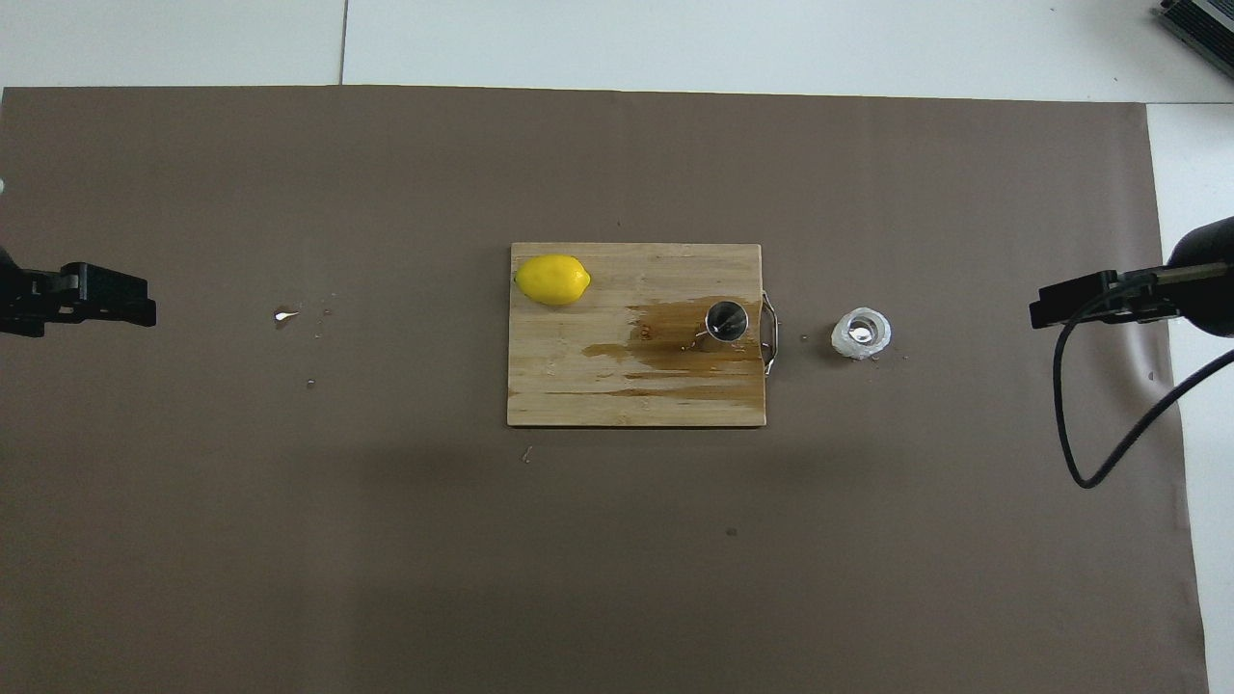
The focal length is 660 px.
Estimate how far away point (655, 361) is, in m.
0.86
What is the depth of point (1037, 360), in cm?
87.5
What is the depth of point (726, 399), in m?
0.86
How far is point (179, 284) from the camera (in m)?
0.89
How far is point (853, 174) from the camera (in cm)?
92.2
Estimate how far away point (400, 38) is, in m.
0.94
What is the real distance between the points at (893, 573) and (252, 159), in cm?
102.8
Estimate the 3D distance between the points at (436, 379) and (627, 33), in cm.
56.1
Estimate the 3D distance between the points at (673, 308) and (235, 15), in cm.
75.5
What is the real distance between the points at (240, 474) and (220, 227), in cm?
33.3
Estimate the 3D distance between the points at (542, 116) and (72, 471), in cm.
77.4
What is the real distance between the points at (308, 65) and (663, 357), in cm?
65.2
